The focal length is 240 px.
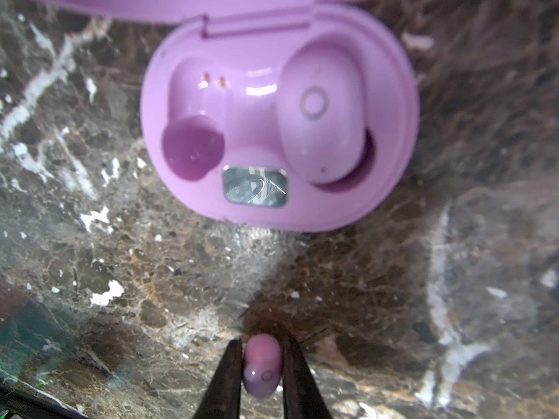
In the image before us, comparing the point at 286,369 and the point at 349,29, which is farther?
the point at 286,369

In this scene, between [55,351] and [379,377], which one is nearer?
[379,377]

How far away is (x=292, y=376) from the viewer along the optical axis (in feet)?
0.228

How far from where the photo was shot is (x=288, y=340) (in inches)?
3.45

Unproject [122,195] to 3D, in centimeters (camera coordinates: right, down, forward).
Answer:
(-6.2, -0.5, 8.8)

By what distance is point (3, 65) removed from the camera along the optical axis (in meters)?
0.080

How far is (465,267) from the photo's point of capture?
6.7 cm

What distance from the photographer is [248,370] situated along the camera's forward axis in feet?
0.267

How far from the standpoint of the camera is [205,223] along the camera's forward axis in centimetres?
8.3

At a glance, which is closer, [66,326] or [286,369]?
[286,369]

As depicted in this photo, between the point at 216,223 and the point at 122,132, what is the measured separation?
4.4 cm

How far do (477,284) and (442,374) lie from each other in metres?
0.035

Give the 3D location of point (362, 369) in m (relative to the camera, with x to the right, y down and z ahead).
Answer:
(0.031, 0.056, 0.089)

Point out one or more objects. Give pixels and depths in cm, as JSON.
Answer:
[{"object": "marble bench", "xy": [108, 254], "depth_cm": 10.2}, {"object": "lilac earbud", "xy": [262, 365], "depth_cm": 8.1}, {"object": "open lilac charging case", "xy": [254, 217], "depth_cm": 5.7}]

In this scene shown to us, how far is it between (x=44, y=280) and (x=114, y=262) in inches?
2.61

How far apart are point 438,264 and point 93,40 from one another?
0.119 meters

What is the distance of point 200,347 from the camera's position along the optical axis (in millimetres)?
110

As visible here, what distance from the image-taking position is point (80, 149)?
0.278ft
